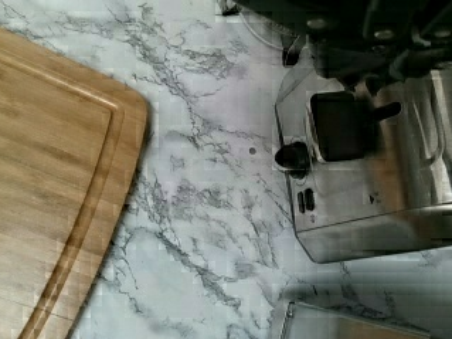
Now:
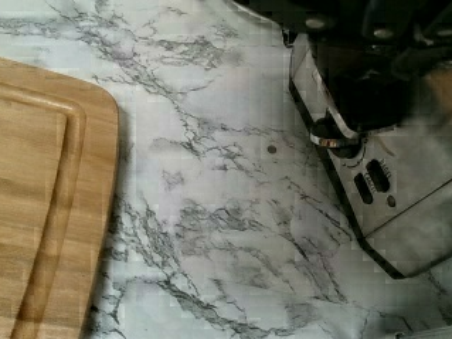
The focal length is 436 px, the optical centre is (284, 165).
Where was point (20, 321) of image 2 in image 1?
[67, 245]
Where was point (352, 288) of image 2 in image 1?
[283, 260]
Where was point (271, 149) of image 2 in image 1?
[251, 151]
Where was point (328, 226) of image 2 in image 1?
[278, 214]
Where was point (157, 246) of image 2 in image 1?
[158, 208]
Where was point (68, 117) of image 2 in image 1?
[112, 112]
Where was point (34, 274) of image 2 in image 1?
[79, 218]
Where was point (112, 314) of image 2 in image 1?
[122, 248]
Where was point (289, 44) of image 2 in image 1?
[287, 65]
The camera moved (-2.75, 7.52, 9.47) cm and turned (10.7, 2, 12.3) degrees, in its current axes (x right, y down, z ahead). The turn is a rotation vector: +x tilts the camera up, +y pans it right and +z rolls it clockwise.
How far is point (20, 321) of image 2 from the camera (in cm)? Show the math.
In image 1: (67, 245)
Lens distortion: small
With the camera's turn undone = (67, 245) rotated by (-10.7, -2, -12.3) degrees = (66, 386)
Shift in y = 386 - 321 = 65 px
Pixels from centre = 386 - 165 = 221 px
Depth = (focal length · move down - pixels from centre · move ahead) / shift = (436 · 7.52 - 221 · 9.47) / 65 = (3278.72 - 2092.87) / 65 = 1185.85 / 65 = 18.2 cm
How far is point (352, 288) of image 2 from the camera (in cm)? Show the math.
In image 1: (283, 260)
Lens distortion: small
With the camera's turn undone = (283, 260) rotated by (-10.7, -2, -12.3) degrees = (298, 349)
Shift in y = 349 - 288 = 61 px
Pixels from centre = 349 - 165 = 184 px
Depth = (focal length · move down - pixels from centre · move ahead) / shift = (436 · 7.52 - 184 · 9.47) / 61 = (3278.72 - 1742.48) / 61 = 1536.24 / 61 = 25.2 cm
